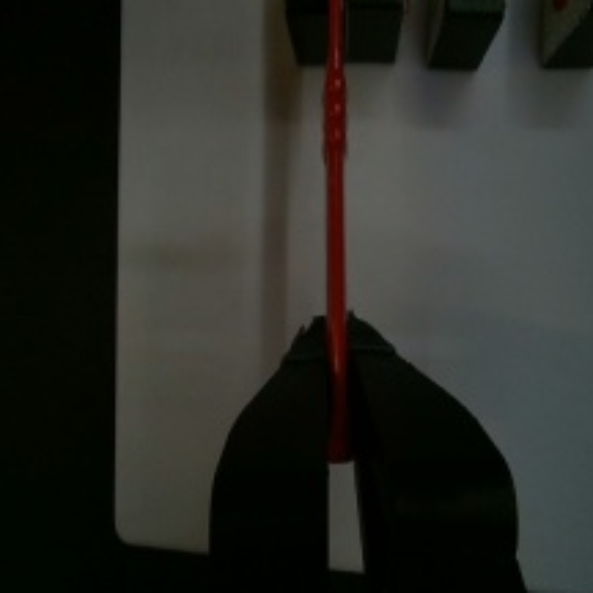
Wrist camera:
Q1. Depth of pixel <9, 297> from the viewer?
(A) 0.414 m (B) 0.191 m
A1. B

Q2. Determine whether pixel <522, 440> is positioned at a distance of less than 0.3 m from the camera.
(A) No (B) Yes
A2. B

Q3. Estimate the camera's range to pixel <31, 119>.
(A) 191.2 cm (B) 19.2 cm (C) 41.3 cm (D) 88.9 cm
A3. B

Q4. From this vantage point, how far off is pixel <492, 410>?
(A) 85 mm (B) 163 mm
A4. B

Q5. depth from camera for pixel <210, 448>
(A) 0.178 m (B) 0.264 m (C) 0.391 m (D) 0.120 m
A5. A

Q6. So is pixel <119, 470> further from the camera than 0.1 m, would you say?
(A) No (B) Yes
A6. B

